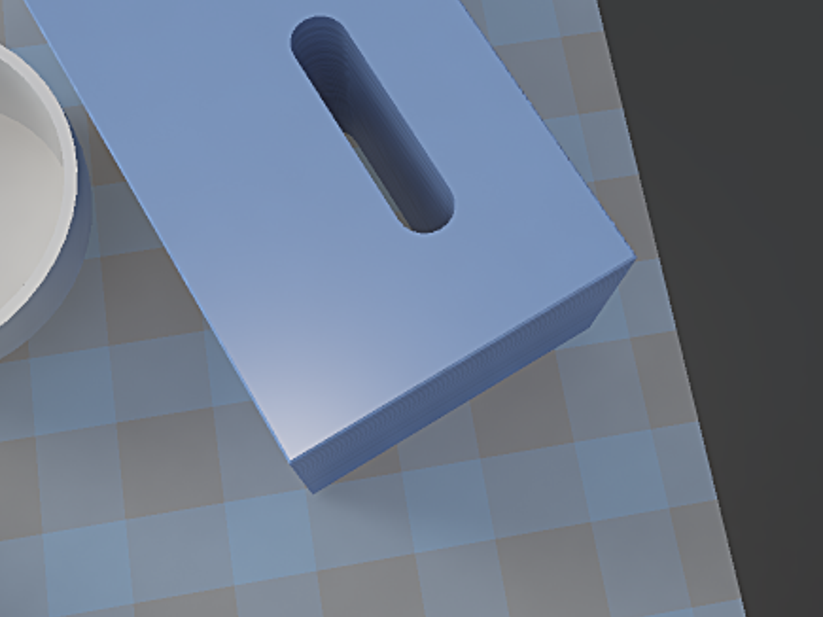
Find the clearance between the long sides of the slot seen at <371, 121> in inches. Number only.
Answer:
0.5
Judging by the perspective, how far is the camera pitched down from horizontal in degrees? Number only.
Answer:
75
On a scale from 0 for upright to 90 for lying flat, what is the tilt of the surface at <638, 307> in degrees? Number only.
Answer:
90
